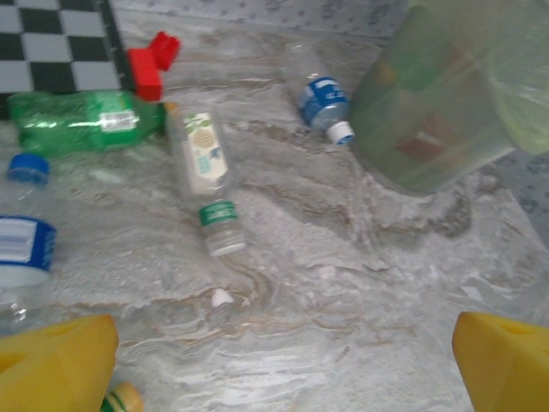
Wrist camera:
If the blue-labelled bottle @ column 322, row 99 got shoved toward the green bottle @ column 77, row 122, would it move to the right from the camera's view? Return JSON. Answer: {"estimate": "no"}
If the photo were flipped horizontally, which side would the green bottle @ column 77, row 122 be on, left or right? Return JSON. Answer: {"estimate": "right"}
Which side should I shove the bin @ column 429, row 112 from, right or left, so it slides out of the frame across the closer side edge? Return JSON. Answer: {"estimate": "left"}
Between the bin @ column 429, row 112 and the image centre, which has the larger pixel x-coordinate, the object or the centre? Return JSON. Answer: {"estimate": "the object"}
Sweeping right in the camera image, does the gripper travel toward or away from the blue-labelled bottle @ column 322, row 99? Return JSON. Answer: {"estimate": "toward"}
